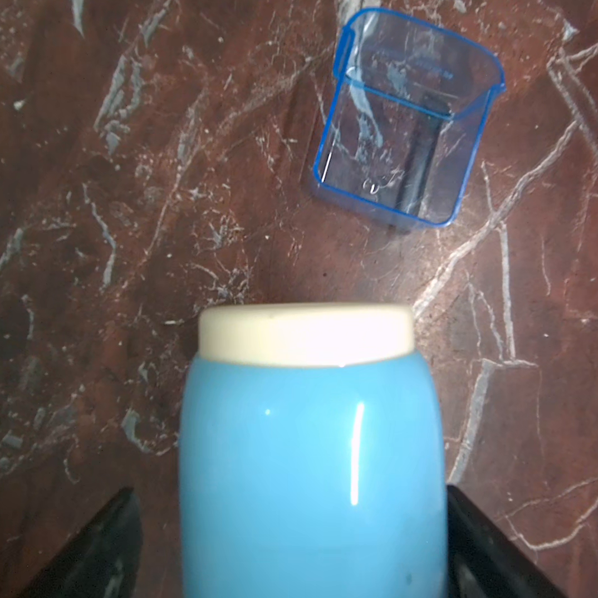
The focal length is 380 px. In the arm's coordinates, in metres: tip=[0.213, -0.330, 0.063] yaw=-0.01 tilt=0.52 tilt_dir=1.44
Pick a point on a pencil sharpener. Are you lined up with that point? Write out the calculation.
Pencil sharpener: at (311, 449)
Where the gripper would land: (287, 500)
Offset right in the picture ≈ 0.002 m
Offset up in the picture ≈ 0.023 m
Picture right, in the arm's axes = (cos(yaw), sin(yaw)) = (cos(-0.01), sin(-0.01)) = (1.000, -0.010)
Picture up, in the arm's axes = (-sin(yaw), cos(yaw)) = (0.010, 1.000)
Move = offset right × picture right + offset up × picture up = 0.002 × (1.000, -0.010) + 0.023 × (0.010, 1.000) = (0.002, 0.023) m
New position = tip + move = (0.213, -0.330) + (0.002, 0.023) = (0.215, -0.307) m
Length of the move = √(0.002² + 0.023²) = 0.023 m
Lined up (within 0.02 m)? 0.023 ≥ 0.02, so no
